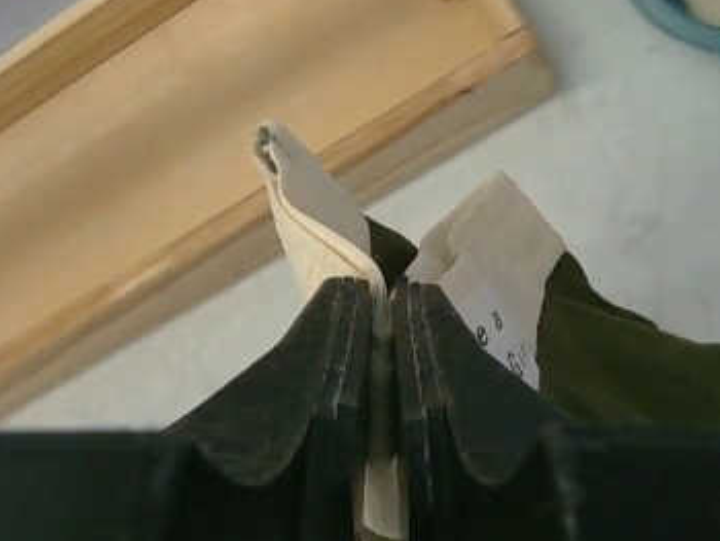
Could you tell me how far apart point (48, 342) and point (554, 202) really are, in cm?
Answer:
30.8 cm.
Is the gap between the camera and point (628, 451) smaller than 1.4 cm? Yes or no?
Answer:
No.
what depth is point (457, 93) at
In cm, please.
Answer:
42.6 cm.
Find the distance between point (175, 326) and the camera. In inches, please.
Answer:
20.5 in.
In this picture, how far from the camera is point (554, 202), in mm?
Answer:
441 mm.
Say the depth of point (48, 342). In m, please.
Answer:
0.495 m.
